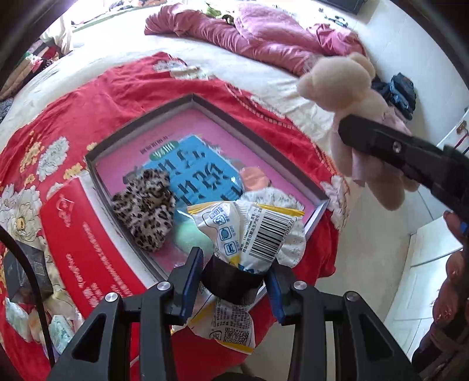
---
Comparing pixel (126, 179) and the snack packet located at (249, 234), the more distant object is pixel (126, 179).
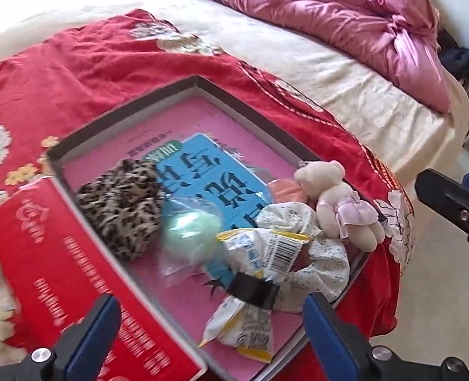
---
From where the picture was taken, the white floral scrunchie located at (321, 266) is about 22.6 cm away.
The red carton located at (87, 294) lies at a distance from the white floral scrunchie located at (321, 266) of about 18.3 cm.
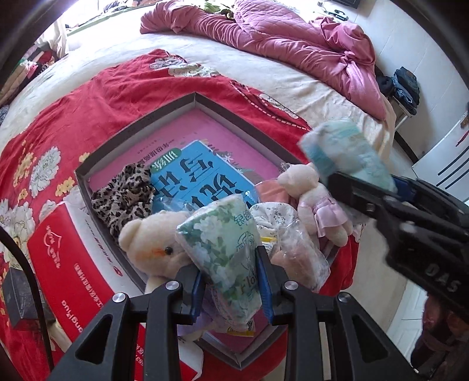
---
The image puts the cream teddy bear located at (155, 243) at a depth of 10.3 cm.
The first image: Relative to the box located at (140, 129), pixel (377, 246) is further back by 59.5 cm.
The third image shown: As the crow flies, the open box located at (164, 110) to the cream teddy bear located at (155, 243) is 22.4 cm.
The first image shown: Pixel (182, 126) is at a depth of 28.1 cm.
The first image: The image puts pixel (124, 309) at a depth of 6.0 cm.
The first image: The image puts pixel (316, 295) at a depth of 6.6 cm.
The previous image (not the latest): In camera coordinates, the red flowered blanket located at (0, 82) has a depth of 36.6 cm.
